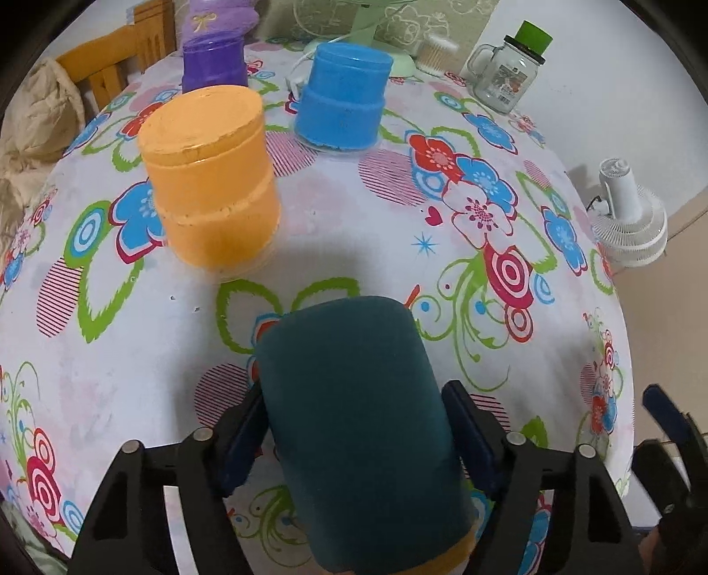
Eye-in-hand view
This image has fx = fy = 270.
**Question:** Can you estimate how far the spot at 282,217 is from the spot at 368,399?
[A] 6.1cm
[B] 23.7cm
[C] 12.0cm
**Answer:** C

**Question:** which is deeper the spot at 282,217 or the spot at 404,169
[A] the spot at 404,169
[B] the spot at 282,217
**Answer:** A

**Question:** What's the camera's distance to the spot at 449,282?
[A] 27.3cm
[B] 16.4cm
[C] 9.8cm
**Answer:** B

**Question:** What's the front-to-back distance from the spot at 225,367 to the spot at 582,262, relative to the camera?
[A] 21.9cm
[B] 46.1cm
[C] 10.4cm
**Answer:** C

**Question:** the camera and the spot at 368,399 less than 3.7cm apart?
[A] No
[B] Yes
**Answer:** A

